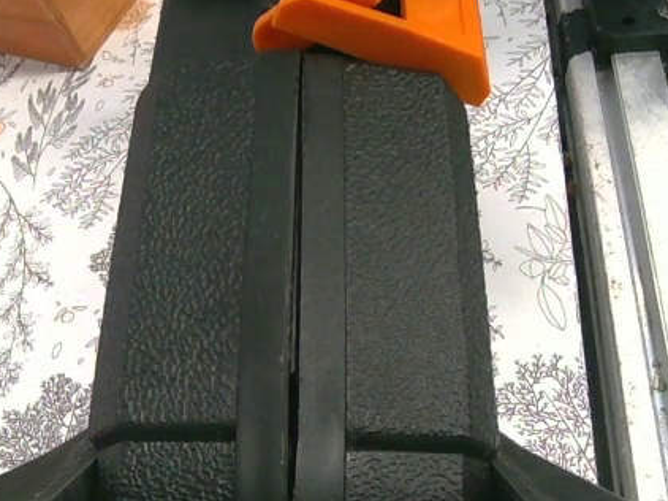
### Check whether the orange latch lies right of the TCP. (Y/N)
Y

